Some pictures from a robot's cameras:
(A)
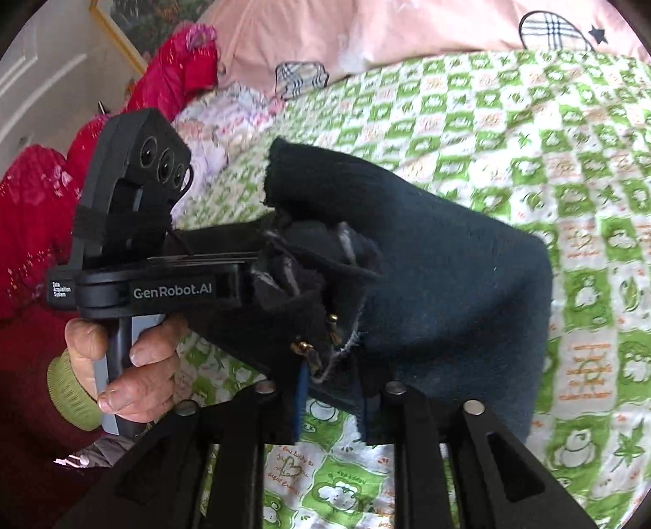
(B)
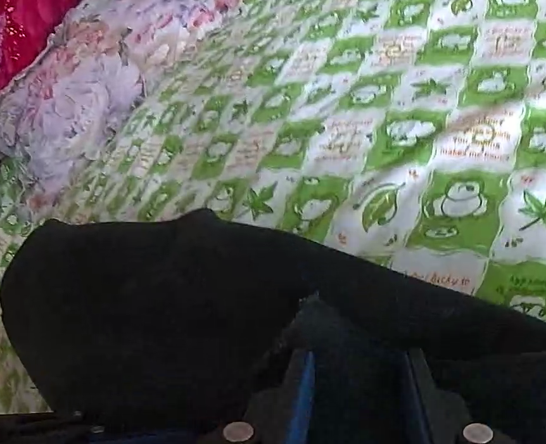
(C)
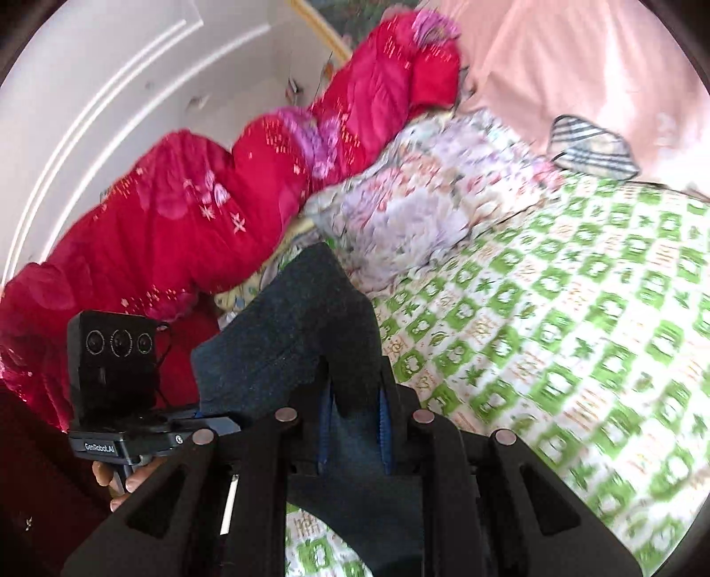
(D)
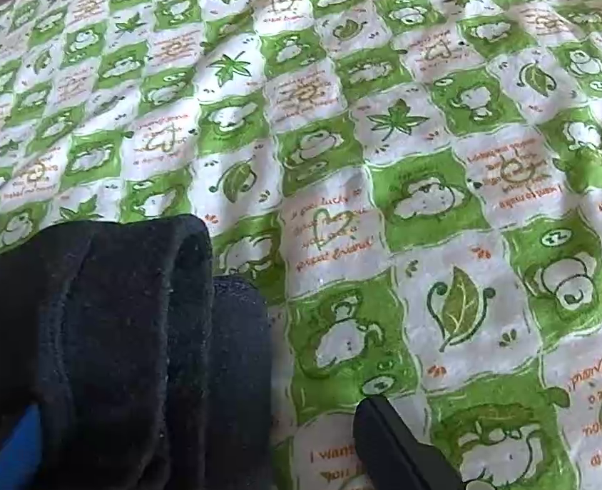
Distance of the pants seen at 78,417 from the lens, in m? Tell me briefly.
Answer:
The depth of the pants seen at 78,417 is 0.089 m.
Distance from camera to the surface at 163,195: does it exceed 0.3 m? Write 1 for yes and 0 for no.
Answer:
0
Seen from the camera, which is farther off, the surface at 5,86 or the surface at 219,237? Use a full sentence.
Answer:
Between the surface at 5,86 and the surface at 219,237, the one lying at greater depth is the surface at 5,86.
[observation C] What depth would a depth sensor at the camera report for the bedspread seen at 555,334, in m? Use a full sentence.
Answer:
In camera coordinates, the bedspread seen at 555,334 has a depth of 0.241 m.
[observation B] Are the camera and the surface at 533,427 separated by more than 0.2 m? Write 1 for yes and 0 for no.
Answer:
0
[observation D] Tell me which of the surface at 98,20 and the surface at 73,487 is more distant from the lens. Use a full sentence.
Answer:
From the camera's viewpoint, the farther of the surface at 98,20 and the surface at 73,487 is the surface at 98,20.
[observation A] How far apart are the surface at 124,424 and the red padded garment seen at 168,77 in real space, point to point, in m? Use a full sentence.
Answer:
The straight-line distance between the surface at 124,424 and the red padded garment seen at 168,77 is 0.708 m.
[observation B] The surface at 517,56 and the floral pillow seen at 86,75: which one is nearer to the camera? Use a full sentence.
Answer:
Comparing how far the surface at 517,56 and the floral pillow seen at 86,75 are from the camera, the nearer is the surface at 517,56.
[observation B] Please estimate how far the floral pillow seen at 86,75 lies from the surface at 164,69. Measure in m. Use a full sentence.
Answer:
In the real scene, the floral pillow seen at 86,75 and the surface at 164,69 are separated by 0.111 m, point to point.
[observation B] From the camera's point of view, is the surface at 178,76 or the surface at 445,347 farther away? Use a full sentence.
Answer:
Ranking the surface at 445,347 and the surface at 178,76 by depth, the farther comes out as the surface at 178,76.
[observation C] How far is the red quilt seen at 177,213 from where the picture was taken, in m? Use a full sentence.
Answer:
The red quilt seen at 177,213 lies at roughly 0.372 m from the camera.
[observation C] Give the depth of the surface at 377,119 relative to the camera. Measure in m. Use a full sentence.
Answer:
The z-distance from the camera to the surface at 377,119 is 0.421 m.
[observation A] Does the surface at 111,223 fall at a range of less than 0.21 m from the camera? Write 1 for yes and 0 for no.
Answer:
1
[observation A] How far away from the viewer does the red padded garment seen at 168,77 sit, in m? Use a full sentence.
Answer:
Along the camera's viewing axis, the red padded garment seen at 168,77 is 0.436 m out.
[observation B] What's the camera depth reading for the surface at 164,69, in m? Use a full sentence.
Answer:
The z-distance from the camera to the surface at 164,69 is 0.475 m.
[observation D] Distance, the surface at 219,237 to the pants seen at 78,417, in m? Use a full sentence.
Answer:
From the surface at 219,237 to the pants seen at 78,417 it is 0.098 m.
